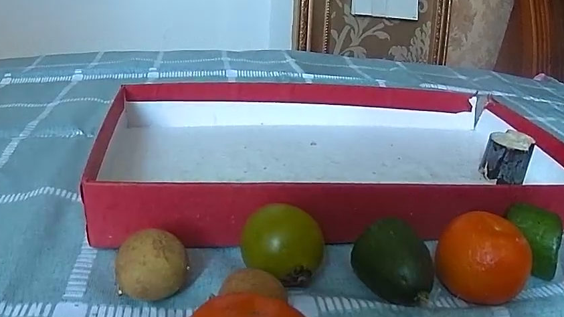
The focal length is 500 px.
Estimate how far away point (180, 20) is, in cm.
90.8
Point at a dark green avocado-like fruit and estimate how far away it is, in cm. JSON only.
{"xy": [390, 256], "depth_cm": 19.3}
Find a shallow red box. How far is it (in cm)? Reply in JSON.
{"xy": [185, 159], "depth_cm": 32.1}
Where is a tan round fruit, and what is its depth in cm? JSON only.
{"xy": [152, 259], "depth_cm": 18.6}
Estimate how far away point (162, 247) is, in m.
0.19
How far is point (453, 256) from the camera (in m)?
0.20
